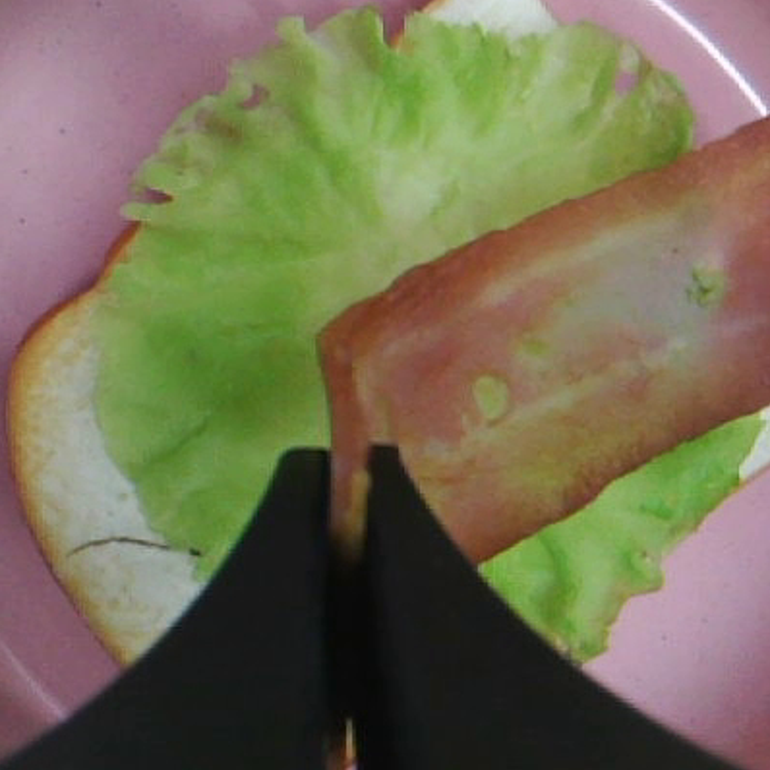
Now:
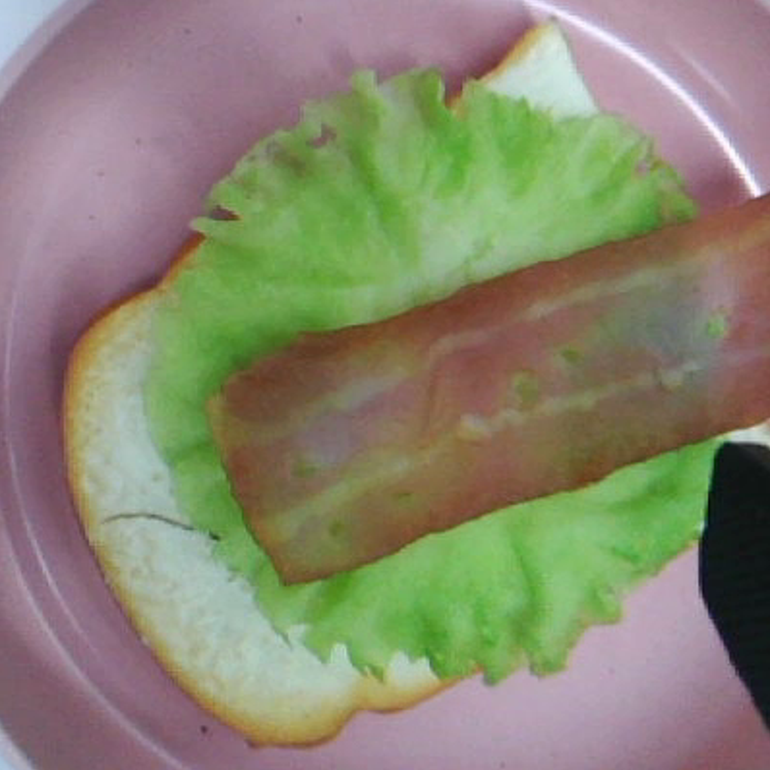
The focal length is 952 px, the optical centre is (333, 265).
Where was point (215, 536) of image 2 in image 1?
[196, 552]
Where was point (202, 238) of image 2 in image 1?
[137, 226]
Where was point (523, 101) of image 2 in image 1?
[475, 27]
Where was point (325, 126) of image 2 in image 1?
[257, 85]
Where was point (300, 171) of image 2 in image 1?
[235, 137]
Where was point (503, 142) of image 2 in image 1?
[458, 74]
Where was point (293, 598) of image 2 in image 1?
hidden
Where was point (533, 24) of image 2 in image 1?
out of view
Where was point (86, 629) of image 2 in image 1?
[74, 672]
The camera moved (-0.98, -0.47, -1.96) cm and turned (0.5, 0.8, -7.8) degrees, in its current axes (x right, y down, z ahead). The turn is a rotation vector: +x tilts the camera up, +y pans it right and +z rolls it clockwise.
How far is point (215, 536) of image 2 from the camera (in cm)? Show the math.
In image 1: (196, 552)
Lens distortion: small
Corrected for the turn = (196, 552) rotated by (-0.5, -0.8, 7.8) degrees = (144, 539)
Shift in x = 144 − 215 = -71 px
Pixels from centre = 144 − 333 = -189 px
Depth = (focal length × move right − pixels from centre × move ahead) ÷ shift = (952 × (-0.98) − (-189) × (-1.96)) ÷ (-71) = (-932.96 − 370.44) ÷ (-71) = -1303.4 ÷ (-71) = 18.4 cm
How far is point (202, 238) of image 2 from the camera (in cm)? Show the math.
In image 1: (137, 226)
Lens distortion: small
Corrected for the turn = (137, 226) rotated by (-0.5, -0.8, 7.8) degrees = (130, 207)
Shift in x = 130 − 202 = -72 px
Pixels from centre = 130 − 333 = -203 px
Depth = (focal length × move right − pixels from centre × move ahead) ÷ shift = (952 × (-0.98) − (-203) × (-1.96)) ÷ (-72) = (-932.96 − 397.88) ÷ (-72) = -1330.84 ÷ (-72) = 18.5 cm
